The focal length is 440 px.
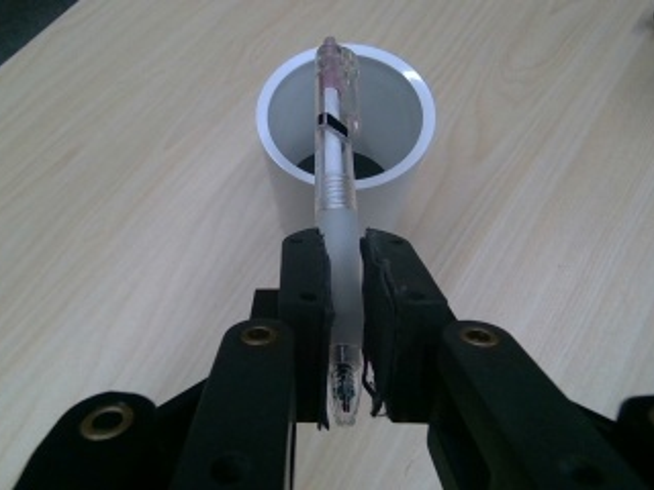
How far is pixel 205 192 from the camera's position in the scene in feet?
0.99

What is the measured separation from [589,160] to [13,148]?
0.42m

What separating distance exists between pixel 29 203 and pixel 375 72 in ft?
0.82

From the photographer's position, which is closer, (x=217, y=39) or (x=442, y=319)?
(x=442, y=319)

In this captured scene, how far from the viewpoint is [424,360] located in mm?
80

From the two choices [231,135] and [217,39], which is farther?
[217,39]

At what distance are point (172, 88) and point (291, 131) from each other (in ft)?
0.45

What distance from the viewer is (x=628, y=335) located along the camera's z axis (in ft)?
0.89

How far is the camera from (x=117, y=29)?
0.36m

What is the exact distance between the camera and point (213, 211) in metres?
0.30

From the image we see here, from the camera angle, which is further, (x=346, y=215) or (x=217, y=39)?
(x=217, y=39)

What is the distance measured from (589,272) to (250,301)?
0.21m

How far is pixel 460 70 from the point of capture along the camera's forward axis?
34.5 centimetres

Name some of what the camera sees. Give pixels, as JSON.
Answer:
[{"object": "clear pen", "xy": [336, 174]}]

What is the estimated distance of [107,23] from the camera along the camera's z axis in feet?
1.18

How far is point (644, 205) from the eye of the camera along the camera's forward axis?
304 millimetres

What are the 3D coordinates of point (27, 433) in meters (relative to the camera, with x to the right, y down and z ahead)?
(-0.172, 0.109, 0.243)

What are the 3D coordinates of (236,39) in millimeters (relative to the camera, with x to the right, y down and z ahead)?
(-74, -167, 354)
